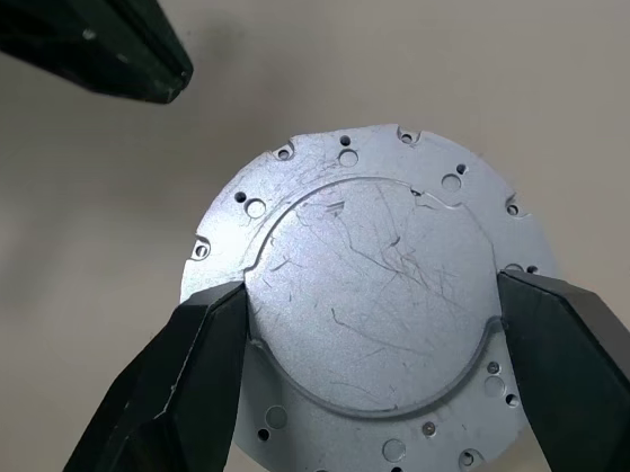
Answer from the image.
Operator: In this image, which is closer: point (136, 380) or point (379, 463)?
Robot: point (136, 380)
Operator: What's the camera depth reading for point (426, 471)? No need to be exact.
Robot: 91 millimeters
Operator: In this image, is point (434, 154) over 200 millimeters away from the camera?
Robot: no
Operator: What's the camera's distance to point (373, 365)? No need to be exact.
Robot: 92 millimeters
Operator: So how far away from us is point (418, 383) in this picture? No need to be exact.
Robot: 92 millimeters
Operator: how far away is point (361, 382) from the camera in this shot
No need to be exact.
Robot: 92 millimeters
